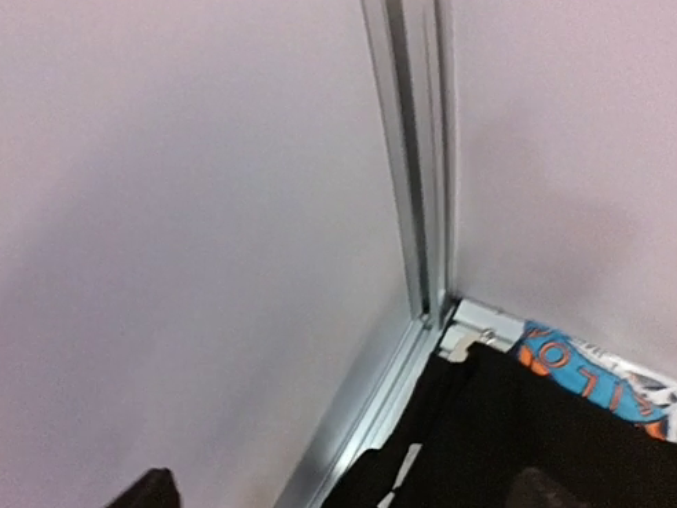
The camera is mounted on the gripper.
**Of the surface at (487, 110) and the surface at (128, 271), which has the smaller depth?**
the surface at (128, 271)

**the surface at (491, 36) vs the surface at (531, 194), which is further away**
the surface at (531, 194)

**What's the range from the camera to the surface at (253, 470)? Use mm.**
240 mm

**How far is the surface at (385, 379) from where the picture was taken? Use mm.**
383 mm

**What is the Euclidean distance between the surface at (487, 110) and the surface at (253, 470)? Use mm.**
234 mm

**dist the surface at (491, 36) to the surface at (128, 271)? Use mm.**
183 mm

